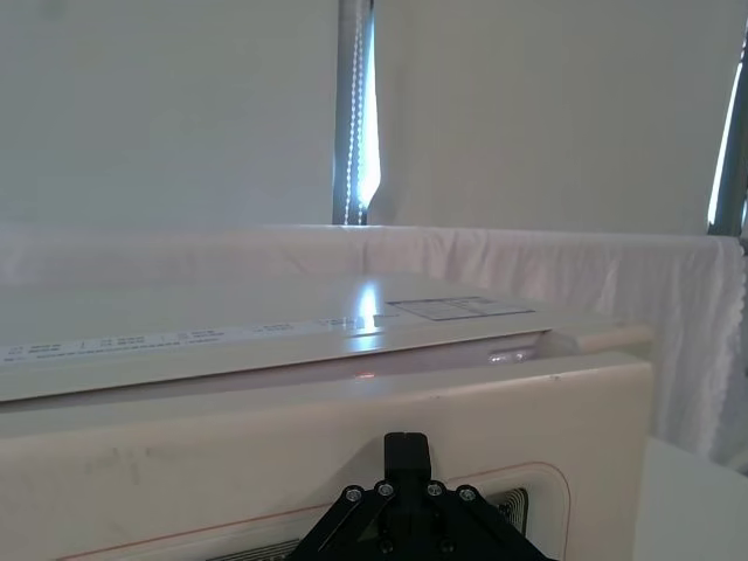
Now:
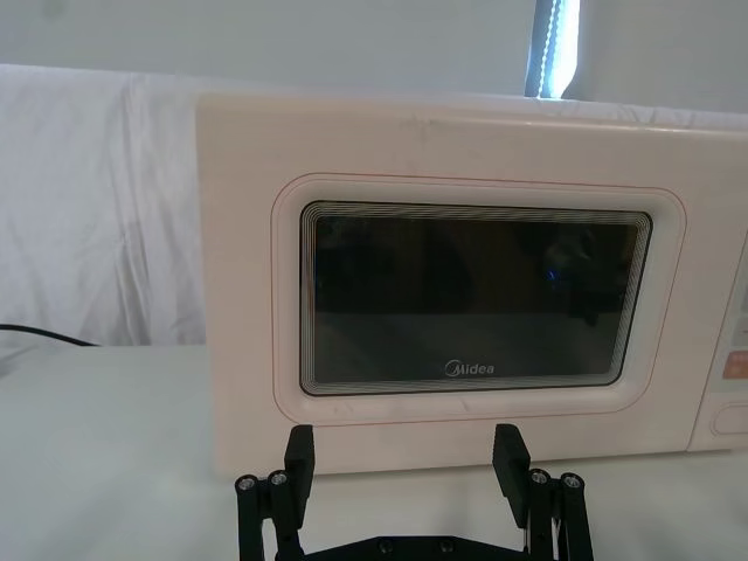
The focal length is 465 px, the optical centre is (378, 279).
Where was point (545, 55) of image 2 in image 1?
[349, 167]
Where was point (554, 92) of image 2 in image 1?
[361, 206]
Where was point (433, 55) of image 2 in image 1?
[229, 167]
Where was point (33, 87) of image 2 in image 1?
out of view
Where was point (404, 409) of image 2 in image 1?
out of view
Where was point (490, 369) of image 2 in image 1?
out of view
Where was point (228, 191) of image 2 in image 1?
out of view
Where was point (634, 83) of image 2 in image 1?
[434, 193]
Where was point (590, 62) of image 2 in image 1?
[393, 174]
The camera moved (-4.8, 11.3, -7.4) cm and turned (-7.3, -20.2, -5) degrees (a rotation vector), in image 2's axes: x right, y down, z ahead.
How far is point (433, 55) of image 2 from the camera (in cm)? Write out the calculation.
Match in image 1: (229, 167)
Lens distortion: small
Without the rotation = (229, 167) rotated by (7.3, 20.2, 5) degrees = (408, 103)
Disparity in y = 103 - 55 = 48 px
Pixels from centre = 103 - 279 = -176 px
Depth = (focal length * move down - pixels from centre * move ahead) / disparity = (465 * 11.3 - (-176) * (-7.4)) / 48 = (5254.5 - 1302.4) / 48 = 3952.1 / 48 = 82.3 cm
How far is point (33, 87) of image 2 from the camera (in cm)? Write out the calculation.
Match in image 1: out of view, so can't triangulate
Depth ~ 51.1 cm
